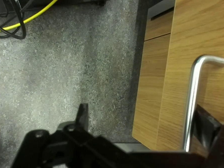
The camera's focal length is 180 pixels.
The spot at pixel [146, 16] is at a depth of 95.3 centimetres.
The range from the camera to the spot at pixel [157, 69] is 71.2 centimetres.
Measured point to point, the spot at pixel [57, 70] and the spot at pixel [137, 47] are 41.3 centimetres apart.
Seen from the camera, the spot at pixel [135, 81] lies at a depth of 94.2 centimetres.
